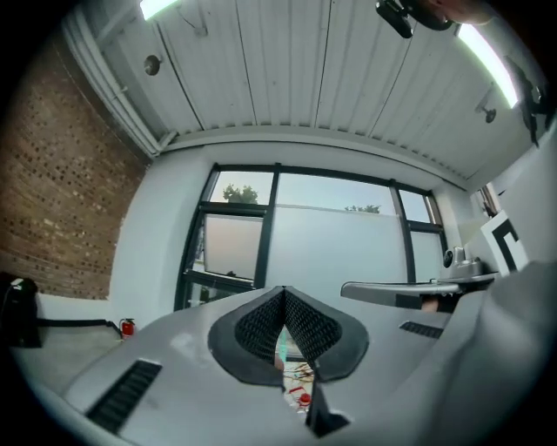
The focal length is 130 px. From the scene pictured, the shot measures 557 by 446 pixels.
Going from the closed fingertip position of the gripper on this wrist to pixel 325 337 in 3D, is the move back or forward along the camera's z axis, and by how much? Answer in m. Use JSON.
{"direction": "back", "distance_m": 0.052}

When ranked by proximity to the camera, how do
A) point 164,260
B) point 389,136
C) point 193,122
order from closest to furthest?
point 164,260 < point 389,136 < point 193,122

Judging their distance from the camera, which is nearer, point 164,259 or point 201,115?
point 164,259

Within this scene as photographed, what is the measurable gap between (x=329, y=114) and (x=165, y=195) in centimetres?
210.4

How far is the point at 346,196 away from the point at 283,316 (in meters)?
1.72

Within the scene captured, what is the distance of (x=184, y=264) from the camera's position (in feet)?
4.04

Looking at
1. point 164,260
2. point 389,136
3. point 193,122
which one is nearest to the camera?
point 164,260

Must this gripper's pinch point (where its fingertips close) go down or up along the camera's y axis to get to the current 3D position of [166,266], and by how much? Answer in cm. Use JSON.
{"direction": "down", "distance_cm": 37.9}

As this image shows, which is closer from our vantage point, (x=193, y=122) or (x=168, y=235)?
(x=168, y=235)

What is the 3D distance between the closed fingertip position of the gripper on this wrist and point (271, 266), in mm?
1203

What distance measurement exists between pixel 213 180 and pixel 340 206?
1730 millimetres

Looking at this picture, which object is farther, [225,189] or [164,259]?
[225,189]

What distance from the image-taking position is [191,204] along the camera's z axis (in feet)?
4.54

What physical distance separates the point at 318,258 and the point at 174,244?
148.6 cm

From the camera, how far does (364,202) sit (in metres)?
1.52

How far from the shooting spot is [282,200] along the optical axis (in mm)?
1521

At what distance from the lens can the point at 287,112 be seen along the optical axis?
1260 mm

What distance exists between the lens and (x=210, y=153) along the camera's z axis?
158.9 cm

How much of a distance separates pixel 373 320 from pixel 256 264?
1.38 meters

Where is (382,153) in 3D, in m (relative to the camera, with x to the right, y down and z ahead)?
(1.236, -0.837, 1.263)

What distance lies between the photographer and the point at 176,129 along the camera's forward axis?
1.42 m

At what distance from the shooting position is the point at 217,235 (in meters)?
1.57

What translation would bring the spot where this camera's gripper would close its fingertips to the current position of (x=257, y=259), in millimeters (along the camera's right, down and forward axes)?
(-239, 304, 1126)

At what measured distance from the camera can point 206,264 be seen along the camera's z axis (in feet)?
5.18

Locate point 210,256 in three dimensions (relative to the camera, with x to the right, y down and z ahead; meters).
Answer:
(-0.931, 0.451, 1.578)

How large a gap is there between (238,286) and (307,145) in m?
1.69

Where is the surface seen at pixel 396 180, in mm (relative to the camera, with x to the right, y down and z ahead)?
(1717, -619, 1541)
